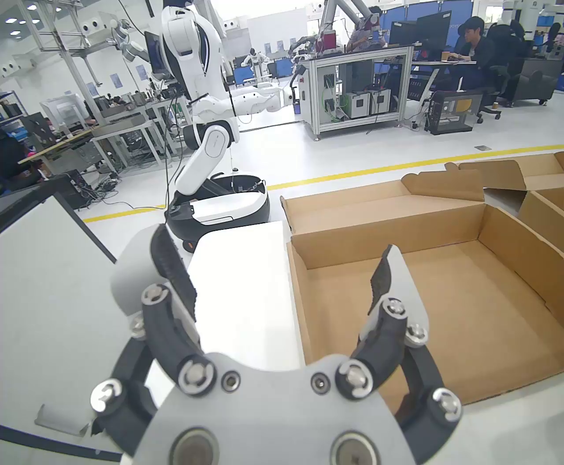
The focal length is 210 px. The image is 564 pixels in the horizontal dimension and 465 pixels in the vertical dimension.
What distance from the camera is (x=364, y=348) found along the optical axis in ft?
0.229

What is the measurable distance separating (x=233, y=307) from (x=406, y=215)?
0.977 ft

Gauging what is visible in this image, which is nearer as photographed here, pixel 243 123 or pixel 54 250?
pixel 54 250

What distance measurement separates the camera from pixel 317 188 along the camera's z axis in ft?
6.464

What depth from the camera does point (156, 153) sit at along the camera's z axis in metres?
3.130

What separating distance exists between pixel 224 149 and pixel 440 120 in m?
2.649

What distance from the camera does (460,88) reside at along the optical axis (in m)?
2.249

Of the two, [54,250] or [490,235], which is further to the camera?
[54,250]

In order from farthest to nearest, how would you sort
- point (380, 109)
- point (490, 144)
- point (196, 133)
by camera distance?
point (380, 109)
point (490, 144)
point (196, 133)

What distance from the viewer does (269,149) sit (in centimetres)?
291.6

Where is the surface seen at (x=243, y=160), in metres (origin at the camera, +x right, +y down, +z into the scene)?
(-0.422, -0.983, 2.776)

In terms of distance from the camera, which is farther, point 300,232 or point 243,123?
point 243,123

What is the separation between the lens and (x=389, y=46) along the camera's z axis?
2.362 meters

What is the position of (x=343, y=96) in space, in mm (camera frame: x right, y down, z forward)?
(916, -1863, 2756)

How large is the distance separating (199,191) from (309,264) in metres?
1.293

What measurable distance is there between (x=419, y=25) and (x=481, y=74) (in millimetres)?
891

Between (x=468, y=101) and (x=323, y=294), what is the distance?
338.9cm

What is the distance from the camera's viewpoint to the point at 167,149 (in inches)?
134.11

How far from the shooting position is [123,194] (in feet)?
8.762

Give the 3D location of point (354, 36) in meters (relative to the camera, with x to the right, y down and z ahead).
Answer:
(1.051, -2.646, 2.640)

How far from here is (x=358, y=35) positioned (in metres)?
2.601

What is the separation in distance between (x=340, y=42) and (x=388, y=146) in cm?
141.9

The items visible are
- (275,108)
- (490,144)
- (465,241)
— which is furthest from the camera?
(490,144)
